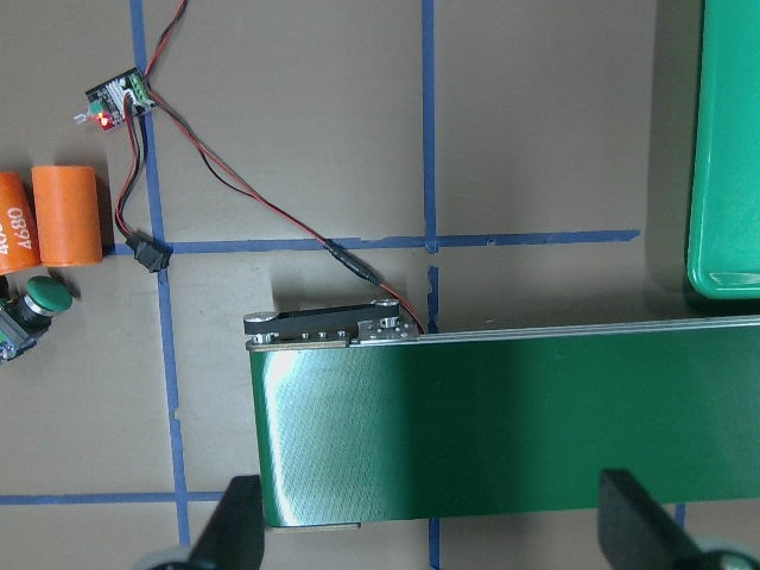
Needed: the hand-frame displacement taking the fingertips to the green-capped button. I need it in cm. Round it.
Left: 30 cm, up: 2 cm and forward: 31 cm
